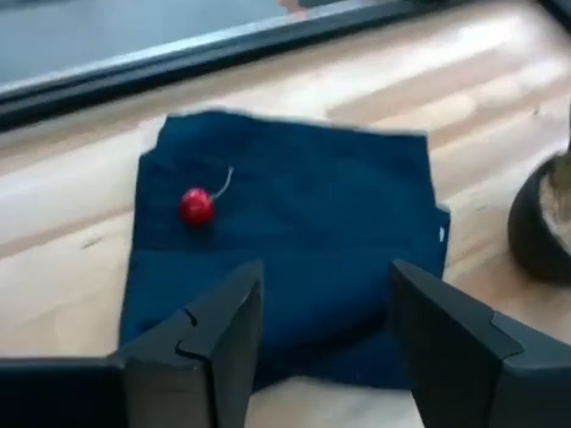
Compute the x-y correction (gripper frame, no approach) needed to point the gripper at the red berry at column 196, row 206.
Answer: Left: 7.6 centimeters and down: 3.2 centimeters.
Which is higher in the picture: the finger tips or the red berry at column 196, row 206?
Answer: The red berry at column 196, row 206.
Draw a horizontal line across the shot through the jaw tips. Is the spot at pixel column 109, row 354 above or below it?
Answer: Below.
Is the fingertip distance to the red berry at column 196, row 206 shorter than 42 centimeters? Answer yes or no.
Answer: Yes.
